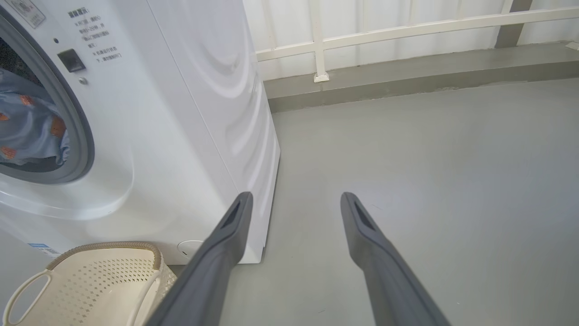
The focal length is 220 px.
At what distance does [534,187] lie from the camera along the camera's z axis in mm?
483

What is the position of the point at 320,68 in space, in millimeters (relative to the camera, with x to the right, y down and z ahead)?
(139, -431, 1005)

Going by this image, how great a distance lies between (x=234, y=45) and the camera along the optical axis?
442mm

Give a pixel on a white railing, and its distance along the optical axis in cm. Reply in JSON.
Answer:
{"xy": [406, 31], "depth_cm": 91.9}

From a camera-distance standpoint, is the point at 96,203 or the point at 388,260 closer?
the point at 388,260

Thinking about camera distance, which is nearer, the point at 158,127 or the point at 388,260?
the point at 388,260

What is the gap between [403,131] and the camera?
765 millimetres

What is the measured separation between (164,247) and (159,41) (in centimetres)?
36.8

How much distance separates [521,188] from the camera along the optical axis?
0.490m

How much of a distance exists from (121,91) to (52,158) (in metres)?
0.293

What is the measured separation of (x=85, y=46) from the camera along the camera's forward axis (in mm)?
206

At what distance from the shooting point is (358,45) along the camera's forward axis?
104.4 cm

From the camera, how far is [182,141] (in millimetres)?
275

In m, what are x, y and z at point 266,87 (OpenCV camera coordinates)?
(-0.114, -0.377, 1.095)

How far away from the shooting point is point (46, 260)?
0.507 meters

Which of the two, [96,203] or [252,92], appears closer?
[96,203]

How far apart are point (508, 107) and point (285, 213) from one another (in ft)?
2.861

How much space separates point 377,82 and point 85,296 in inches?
46.44
